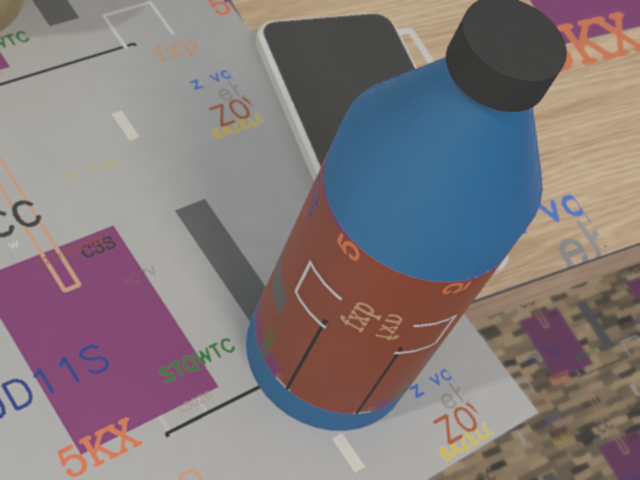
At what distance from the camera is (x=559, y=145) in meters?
0.56

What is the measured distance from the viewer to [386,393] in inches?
16.85

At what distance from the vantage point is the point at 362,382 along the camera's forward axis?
1.363ft

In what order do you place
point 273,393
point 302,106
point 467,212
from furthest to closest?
point 302,106, point 273,393, point 467,212

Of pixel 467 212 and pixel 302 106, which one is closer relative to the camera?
pixel 467 212

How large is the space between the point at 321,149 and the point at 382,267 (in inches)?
6.17

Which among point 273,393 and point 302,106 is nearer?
point 273,393

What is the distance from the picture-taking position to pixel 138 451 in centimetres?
42.2

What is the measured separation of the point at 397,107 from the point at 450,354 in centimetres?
16.2

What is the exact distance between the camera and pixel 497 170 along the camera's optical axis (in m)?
0.34

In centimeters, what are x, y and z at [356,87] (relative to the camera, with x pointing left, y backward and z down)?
(-1.6, -53.6, -6.8)

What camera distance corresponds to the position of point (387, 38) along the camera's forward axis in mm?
558

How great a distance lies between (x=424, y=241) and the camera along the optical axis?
34.7 centimetres

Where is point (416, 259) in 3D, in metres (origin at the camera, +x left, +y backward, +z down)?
(-0.028, -0.354, 0.006)

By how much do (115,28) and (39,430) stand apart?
19.3 cm

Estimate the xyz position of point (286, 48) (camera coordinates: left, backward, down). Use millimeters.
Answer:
(15, -537, -85)

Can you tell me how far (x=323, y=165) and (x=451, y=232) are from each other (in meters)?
0.05

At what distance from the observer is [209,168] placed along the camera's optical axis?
0.50m

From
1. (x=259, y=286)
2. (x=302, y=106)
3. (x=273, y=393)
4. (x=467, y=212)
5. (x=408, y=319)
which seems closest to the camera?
(x=467, y=212)

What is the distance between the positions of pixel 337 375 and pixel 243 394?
48 millimetres

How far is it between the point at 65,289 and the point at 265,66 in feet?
0.48

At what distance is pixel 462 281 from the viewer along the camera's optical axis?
36.6cm
